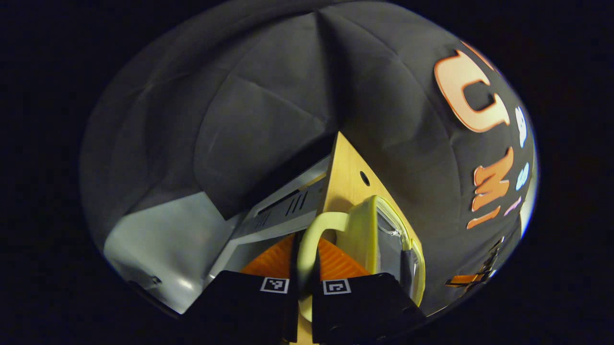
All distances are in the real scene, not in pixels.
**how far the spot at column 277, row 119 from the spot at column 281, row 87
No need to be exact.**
5 in

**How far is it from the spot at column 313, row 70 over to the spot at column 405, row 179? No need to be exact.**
21 in

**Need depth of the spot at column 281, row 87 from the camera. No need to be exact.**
14 in

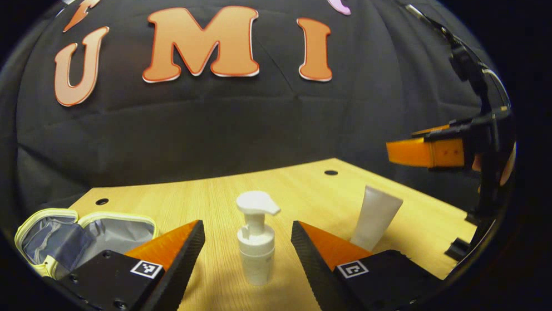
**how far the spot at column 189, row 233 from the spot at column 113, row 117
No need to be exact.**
22 in

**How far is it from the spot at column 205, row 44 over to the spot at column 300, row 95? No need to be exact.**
15 in

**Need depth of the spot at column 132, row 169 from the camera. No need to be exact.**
19 in

